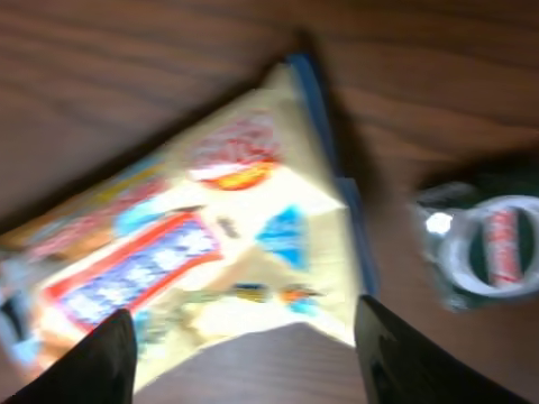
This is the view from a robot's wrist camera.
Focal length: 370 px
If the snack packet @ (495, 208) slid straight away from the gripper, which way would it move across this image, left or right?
right

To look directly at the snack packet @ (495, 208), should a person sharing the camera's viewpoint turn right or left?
right

